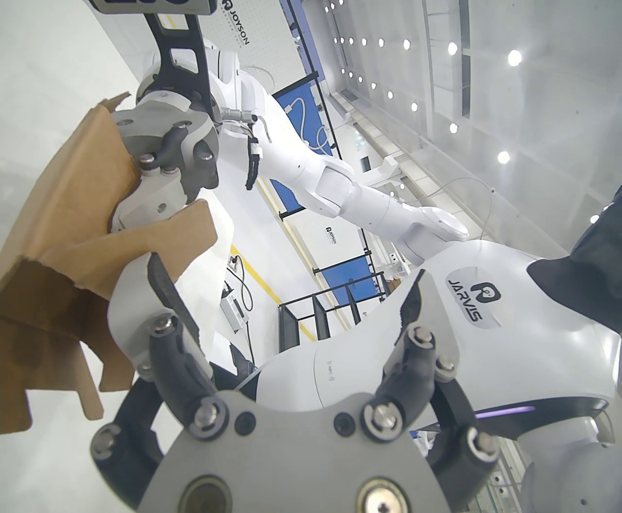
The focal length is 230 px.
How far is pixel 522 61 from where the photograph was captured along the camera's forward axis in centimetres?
249.9

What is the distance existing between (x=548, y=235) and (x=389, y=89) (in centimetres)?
446.6

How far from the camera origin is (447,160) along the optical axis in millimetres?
4574

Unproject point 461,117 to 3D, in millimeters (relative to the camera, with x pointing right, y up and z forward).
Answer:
(2929, 2550, 3931)

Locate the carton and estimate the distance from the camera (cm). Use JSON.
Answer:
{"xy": [63, 204], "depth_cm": 7.8}

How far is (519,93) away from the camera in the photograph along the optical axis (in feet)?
8.985

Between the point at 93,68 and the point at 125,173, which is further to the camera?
the point at 93,68

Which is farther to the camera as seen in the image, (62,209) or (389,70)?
(389,70)

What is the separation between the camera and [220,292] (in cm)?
55.8

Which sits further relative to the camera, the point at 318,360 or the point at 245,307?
the point at 245,307

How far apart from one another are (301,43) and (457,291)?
9.482 feet

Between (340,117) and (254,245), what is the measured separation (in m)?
4.978

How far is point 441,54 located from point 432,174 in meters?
2.143

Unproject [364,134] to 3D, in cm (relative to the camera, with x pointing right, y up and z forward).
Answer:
(168.8, 314.6, 571.7)

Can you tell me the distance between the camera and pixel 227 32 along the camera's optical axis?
211.8cm

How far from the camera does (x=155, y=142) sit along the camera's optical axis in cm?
13.7

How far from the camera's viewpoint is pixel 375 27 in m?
4.614

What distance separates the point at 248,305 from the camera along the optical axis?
72.89 inches
